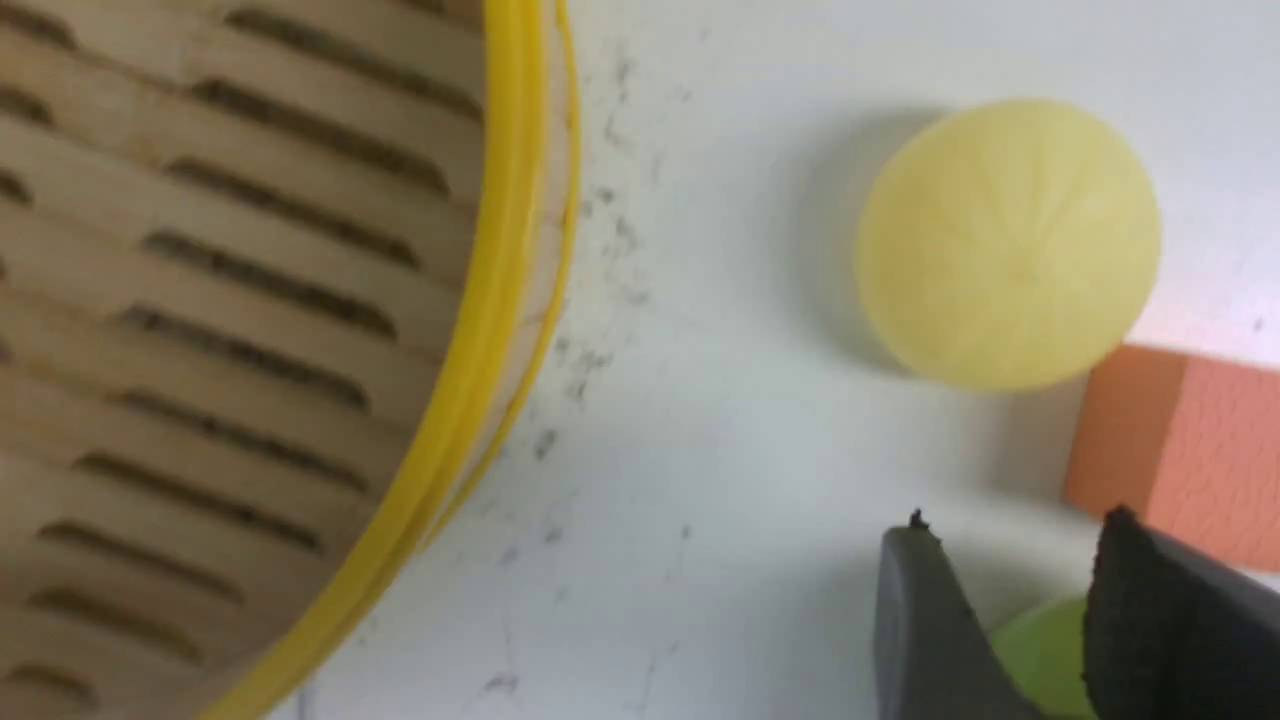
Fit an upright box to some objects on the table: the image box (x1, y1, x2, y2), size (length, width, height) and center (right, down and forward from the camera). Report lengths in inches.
yellow plastic cup: [854, 100, 1161, 390], [2.0, 2.0, 1.5], [2.7, -0.8, 7.0] in

